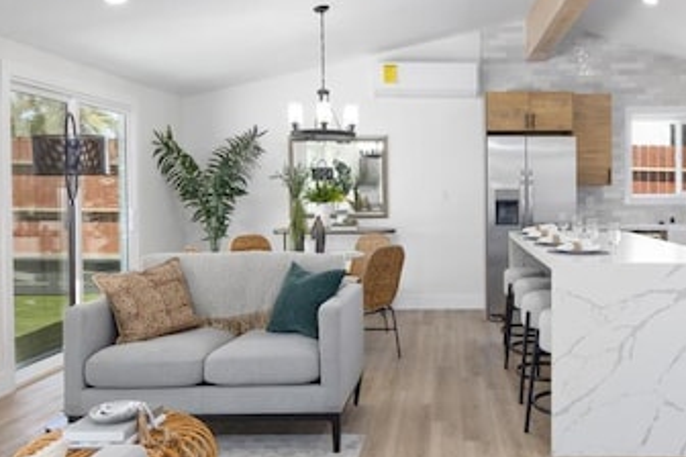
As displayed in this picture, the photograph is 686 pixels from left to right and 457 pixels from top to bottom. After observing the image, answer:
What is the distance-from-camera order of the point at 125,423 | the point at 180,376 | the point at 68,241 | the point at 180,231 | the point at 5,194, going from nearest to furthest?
the point at 125,423, the point at 180,376, the point at 5,194, the point at 68,241, the point at 180,231

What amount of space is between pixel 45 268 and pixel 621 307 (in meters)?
3.75

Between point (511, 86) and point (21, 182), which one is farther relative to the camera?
point (511, 86)

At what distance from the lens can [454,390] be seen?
4808mm

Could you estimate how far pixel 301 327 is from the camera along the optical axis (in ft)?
13.0

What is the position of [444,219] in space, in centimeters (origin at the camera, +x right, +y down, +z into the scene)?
(102, -10, 785)

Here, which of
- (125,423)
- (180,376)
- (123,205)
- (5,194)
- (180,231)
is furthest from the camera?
(180,231)

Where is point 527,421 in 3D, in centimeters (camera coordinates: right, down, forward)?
(93, 97, 401)

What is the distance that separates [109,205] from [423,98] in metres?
3.33

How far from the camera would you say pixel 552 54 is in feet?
25.6

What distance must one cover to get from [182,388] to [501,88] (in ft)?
17.4

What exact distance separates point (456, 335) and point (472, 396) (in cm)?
189

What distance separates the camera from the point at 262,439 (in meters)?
3.87

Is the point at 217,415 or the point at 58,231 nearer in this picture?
the point at 217,415

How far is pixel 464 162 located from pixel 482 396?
140 inches

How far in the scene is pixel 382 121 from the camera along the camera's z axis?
25.6 ft

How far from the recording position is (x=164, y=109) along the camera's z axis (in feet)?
24.4

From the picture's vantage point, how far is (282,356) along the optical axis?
366 centimetres

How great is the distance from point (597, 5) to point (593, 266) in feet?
13.0

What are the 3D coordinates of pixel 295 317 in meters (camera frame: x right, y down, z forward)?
(-0.26, 0.46, 4.00)

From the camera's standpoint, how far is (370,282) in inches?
213

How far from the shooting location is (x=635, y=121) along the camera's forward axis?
8.01 metres

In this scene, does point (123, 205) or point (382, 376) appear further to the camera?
point (123, 205)
